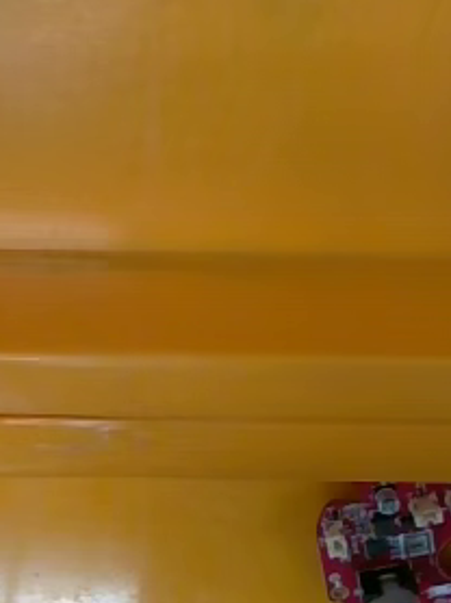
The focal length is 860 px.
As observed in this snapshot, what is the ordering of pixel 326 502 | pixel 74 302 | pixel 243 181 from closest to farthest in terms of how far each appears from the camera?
1. pixel 74 302
2. pixel 243 181
3. pixel 326 502

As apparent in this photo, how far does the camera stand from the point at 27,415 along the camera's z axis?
0.187 metres

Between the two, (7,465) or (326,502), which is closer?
(7,465)

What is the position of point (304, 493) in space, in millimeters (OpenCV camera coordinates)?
(24, 60, 266)

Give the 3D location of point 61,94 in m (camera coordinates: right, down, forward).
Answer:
(-0.044, -0.055, 0.226)

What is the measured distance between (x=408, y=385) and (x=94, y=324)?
0.238 ft

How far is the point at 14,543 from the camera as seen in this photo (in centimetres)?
26.8

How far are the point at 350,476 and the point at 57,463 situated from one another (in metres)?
0.066

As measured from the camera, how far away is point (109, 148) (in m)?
0.231

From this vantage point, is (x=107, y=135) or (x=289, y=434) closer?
(x=289, y=434)

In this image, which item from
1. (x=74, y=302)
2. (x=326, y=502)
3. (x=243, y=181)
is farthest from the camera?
(x=326, y=502)

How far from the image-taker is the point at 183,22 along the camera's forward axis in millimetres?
222

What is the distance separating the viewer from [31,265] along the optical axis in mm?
235

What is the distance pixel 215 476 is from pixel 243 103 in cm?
9.9

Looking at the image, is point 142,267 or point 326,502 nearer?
point 142,267

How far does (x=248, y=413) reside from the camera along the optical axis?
0.188m

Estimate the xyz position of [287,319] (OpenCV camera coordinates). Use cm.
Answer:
(1.5, 0.4, 20.4)

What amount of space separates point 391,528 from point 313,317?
0.087m

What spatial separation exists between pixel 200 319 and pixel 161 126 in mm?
59

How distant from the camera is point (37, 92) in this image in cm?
22.5

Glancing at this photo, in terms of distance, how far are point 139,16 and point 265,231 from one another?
67 millimetres

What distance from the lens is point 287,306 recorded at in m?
0.212

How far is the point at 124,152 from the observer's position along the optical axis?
231 mm
